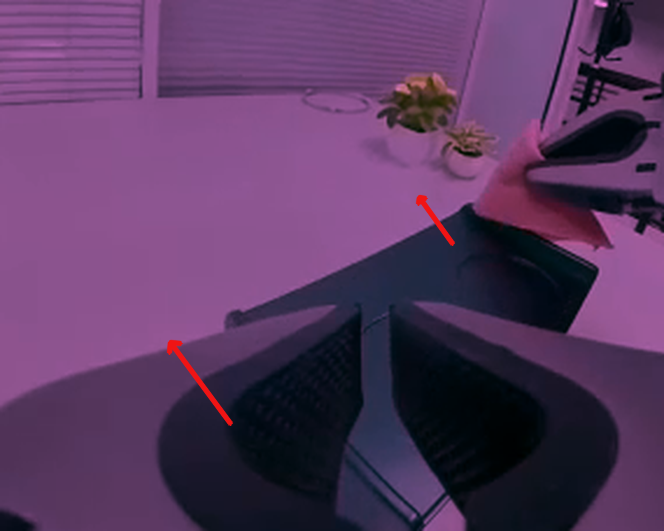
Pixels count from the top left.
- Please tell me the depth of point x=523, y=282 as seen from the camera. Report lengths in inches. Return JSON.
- {"estimate_in": 9.8}
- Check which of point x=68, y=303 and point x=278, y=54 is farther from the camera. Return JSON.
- {"estimate": "point x=278, y=54"}
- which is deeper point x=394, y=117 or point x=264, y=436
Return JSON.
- {"estimate": "point x=394, y=117"}
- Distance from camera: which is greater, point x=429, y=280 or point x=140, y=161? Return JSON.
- {"estimate": "point x=140, y=161"}
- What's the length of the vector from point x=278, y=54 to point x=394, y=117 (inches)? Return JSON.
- {"estimate_in": 17.0}
